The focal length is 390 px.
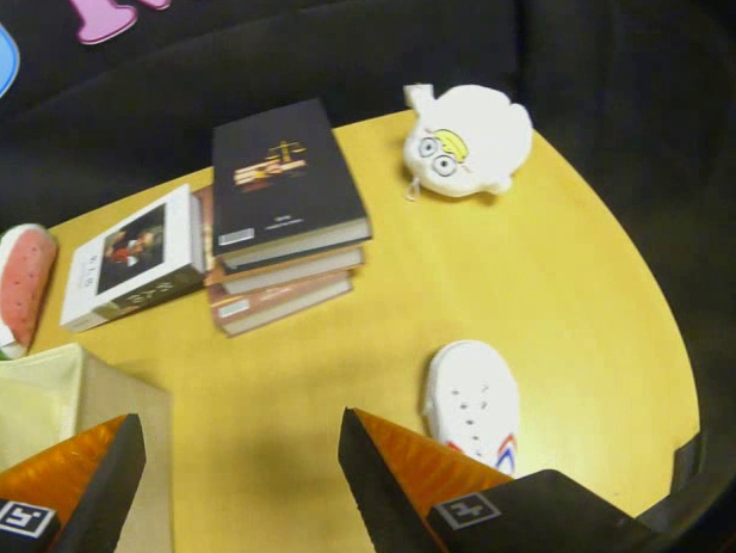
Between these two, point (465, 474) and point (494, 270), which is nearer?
point (465, 474)

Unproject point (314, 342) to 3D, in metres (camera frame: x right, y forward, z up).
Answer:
(-0.061, 0.453, -0.089)

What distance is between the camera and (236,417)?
0.405 m

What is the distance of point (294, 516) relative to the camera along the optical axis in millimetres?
332

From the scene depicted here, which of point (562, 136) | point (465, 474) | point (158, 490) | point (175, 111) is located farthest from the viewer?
point (562, 136)

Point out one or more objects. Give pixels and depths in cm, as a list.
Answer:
- single white book (133, 260): 48.7 cm

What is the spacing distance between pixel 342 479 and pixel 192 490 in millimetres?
174

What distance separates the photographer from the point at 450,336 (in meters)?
0.437

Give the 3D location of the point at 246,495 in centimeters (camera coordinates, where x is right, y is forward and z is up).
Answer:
(-11.0, 34.8, -27.3)

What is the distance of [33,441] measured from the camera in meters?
0.321

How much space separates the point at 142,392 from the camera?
359mm

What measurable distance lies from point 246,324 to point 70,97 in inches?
25.34

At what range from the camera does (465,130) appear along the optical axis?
1.605ft

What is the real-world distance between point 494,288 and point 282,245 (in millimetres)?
261

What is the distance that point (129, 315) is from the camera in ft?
1.666

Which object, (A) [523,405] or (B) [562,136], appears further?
(B) [562,136]

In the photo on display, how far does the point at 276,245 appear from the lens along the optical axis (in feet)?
1.310

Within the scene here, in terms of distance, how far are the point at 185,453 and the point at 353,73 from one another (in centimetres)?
83.9
